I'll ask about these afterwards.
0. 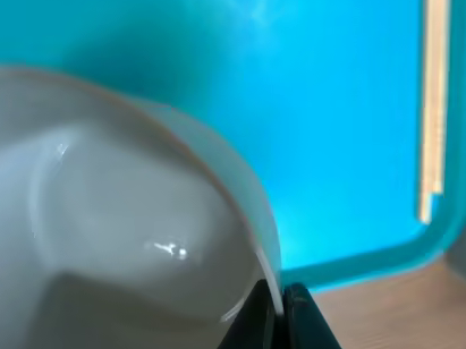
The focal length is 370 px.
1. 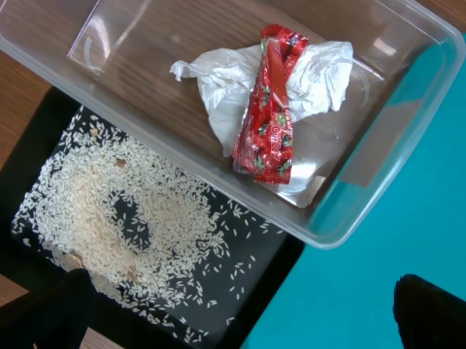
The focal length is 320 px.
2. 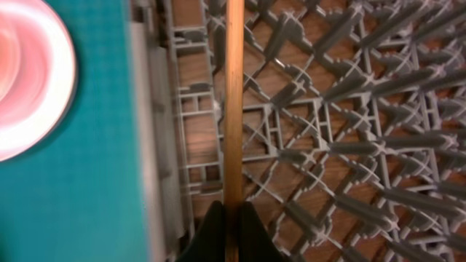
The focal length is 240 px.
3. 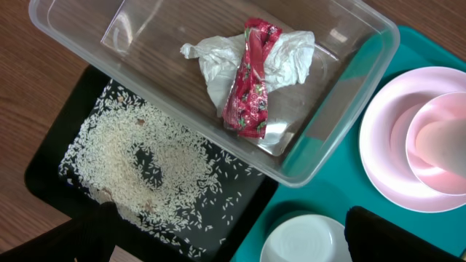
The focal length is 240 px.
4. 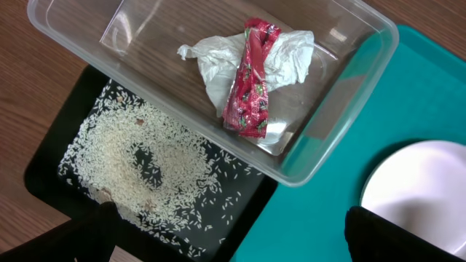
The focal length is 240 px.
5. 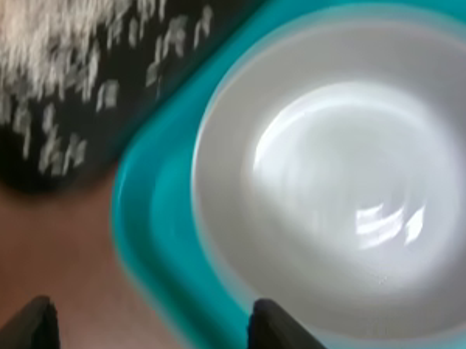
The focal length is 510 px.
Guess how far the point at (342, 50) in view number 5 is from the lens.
20.6 centimetres

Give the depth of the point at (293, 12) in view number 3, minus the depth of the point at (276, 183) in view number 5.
8.5 centimetres

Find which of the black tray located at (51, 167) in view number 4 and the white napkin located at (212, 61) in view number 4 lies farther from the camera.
the black tray

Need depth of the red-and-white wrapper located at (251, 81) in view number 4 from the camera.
25.8 centimetres

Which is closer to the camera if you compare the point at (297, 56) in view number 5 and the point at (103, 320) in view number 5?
the point at (297, 56) in view number 5

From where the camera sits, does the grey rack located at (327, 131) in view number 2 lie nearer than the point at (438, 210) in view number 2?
no

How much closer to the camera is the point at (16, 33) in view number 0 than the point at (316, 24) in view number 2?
5.9 centimetres

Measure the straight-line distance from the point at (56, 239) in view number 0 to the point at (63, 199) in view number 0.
1.5 centimetres

